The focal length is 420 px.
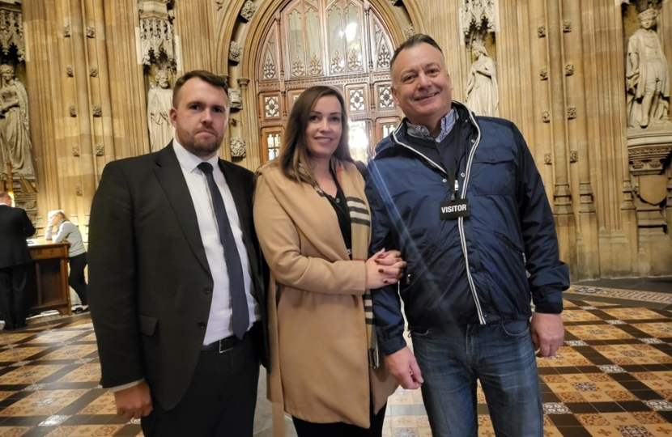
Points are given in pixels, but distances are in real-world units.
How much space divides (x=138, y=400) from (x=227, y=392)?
10.8 inches

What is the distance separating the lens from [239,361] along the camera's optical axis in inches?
57.1

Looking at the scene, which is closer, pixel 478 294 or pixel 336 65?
pixel 478 294

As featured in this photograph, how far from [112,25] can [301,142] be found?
7.32 m

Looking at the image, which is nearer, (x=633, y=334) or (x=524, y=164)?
(x=524, y=164)

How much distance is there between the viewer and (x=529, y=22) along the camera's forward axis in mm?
6293

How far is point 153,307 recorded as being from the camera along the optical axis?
1.34m

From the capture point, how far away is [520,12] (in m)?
6.34

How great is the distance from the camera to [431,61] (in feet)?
4.22

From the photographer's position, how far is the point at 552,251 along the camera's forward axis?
1.28 m

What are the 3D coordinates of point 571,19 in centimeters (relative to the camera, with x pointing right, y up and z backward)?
(339, 287, -610)

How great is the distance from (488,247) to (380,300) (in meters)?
0.37

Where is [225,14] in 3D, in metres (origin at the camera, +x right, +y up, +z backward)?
(-2.13, 3.93, -8.16)

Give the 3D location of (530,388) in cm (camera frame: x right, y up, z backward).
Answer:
(58, -51, -126)

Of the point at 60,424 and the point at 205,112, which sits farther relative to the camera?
the point at 60,424

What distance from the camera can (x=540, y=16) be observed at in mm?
6203

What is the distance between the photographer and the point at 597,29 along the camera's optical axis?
20.0 feet

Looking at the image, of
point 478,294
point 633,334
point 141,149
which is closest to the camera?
point 478,294

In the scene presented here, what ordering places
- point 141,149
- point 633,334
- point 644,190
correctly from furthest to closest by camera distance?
point 141,149
point 644,190
point 633,334

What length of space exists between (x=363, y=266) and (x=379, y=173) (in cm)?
31

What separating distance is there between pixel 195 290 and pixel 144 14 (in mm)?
7564

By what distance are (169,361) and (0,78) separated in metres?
8.25

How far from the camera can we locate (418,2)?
7.70 meters
